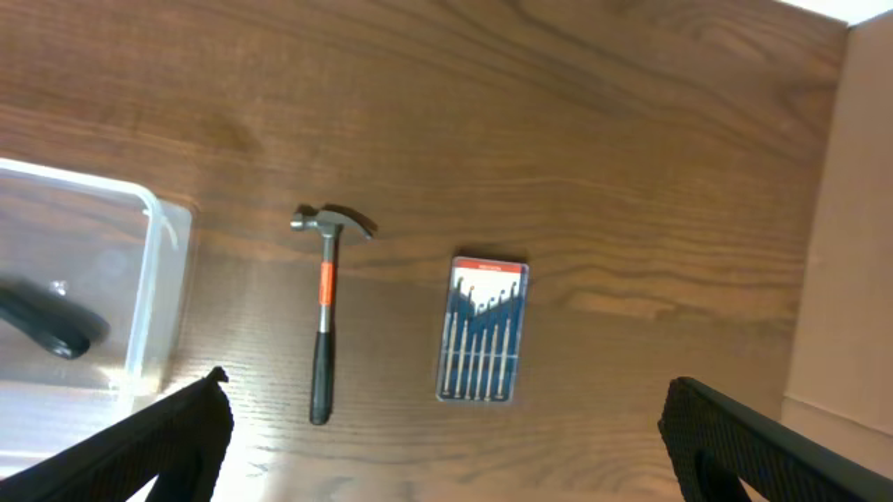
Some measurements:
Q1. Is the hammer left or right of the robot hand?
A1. Left.

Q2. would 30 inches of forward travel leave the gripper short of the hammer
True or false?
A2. False.

